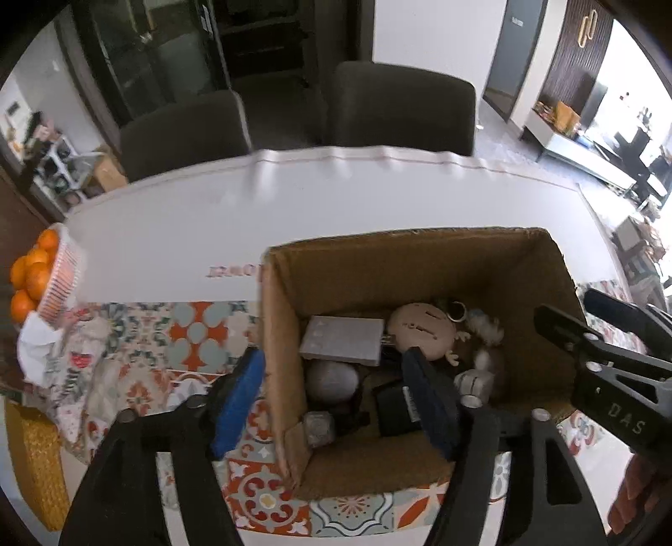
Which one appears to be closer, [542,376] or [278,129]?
[542,376]

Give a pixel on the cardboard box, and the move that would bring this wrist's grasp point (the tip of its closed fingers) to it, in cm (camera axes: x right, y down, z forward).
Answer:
(412,269), offset (6.4, -4.8, 7.1)

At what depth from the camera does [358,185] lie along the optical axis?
0.391 m

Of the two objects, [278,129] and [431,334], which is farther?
[278,129]

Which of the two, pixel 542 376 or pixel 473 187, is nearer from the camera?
pixel 542 376

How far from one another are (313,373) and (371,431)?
0.085 metres

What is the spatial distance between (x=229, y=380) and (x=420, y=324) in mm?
200

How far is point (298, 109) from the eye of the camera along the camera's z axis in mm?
1790

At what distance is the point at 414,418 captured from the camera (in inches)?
8.49

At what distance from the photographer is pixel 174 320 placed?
0.300 meters

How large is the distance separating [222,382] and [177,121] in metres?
0.585

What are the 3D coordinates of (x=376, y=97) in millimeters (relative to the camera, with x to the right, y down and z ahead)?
(101, -438, 478)

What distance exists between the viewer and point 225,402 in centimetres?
7.5

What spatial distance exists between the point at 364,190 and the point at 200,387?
0.367 metres

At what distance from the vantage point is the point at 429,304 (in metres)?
0.268

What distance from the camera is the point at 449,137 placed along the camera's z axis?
528 millimetres

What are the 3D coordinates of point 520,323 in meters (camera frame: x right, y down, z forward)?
(0.196, 0.039, 0.217)

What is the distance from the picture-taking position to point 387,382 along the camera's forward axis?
0.244 meters
